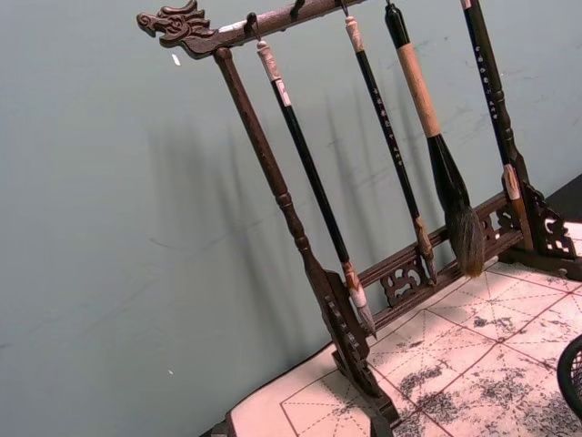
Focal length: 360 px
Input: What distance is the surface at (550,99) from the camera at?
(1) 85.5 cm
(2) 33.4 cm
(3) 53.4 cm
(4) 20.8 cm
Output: (3) 53.4 cm
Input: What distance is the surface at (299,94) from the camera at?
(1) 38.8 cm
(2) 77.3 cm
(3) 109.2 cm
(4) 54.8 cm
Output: (1) 38.8 cm
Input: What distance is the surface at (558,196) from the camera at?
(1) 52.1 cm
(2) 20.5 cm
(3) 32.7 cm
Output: (1) 52.1 cm
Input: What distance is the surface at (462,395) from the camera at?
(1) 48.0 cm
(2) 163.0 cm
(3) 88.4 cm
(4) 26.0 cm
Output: (4) 26.0 cm
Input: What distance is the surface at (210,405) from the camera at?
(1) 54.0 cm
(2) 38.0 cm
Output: (2) 38.0 cm
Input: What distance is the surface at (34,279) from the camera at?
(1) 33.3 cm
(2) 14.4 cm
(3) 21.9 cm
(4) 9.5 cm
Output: (1) 33.3 cm
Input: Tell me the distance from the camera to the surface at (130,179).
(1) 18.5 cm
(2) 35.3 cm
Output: (2) 35.3 cm
